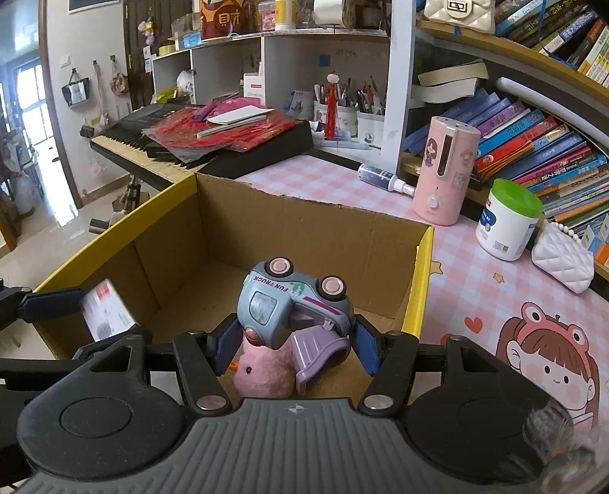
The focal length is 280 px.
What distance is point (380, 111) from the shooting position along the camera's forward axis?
2.124 feet

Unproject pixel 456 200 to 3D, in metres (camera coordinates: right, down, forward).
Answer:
(0.254, -0.082, 0.390)

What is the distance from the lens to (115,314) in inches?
5.73

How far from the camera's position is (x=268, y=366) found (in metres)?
0.20

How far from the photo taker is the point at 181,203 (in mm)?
272

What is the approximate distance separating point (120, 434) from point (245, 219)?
25.2 cm

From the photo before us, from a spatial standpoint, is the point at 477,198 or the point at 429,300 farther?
the point at 477,198

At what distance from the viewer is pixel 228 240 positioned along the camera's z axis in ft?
1.02

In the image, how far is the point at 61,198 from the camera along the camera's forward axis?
1847 mm

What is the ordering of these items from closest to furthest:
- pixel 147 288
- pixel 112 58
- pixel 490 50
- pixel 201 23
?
1. pixel 147 288
2. pixel 490 50
3. pixel 201 23
4. pixel 112 58

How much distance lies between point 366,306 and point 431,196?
0.23 metres

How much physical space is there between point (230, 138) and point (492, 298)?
55.1 centimetres

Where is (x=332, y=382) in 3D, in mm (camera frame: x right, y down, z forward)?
(33, 113, 229)

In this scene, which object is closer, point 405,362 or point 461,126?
point 405,362

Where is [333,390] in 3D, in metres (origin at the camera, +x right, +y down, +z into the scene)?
(0.033, 0.118, 0.223)

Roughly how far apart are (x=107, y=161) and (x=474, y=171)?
8.484 feet

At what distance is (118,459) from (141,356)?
0.04 metres

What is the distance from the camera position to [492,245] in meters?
0.35

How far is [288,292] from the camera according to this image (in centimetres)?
12.7

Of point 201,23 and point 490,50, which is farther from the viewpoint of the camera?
point 201,23

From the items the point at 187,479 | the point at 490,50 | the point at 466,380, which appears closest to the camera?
the point at 187,479

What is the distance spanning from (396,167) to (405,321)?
1.390 ft

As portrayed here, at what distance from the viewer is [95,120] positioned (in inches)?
68.18
